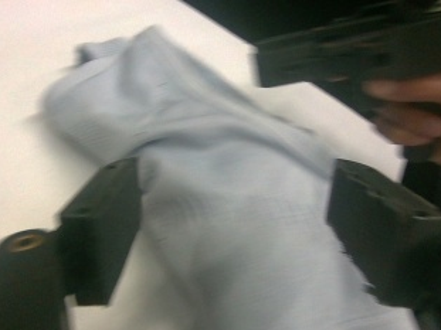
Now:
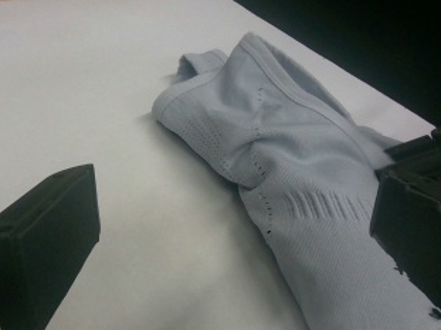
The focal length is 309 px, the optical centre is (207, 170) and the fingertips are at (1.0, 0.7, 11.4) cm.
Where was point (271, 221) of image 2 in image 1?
[163, 228]
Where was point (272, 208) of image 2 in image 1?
[164, 214]
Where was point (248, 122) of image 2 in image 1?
[140, 119]
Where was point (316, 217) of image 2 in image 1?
[206, 222]
